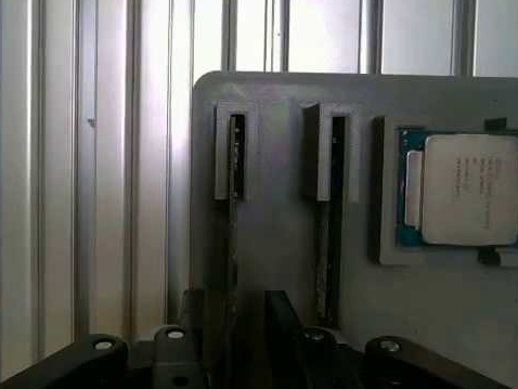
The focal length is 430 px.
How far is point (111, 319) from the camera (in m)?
0.18
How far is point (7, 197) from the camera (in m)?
0.18
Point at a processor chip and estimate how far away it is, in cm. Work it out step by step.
Location: (474, 171)
Edges: (471, 134), (471, 245)
Apparent size = 245 - 134 = 111 px
Real size ≈ 4.2 cm
Depth = focal length · real size / apparent size = 430 · 4.2 / 111 = 16.3 cm
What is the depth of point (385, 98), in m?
0.17
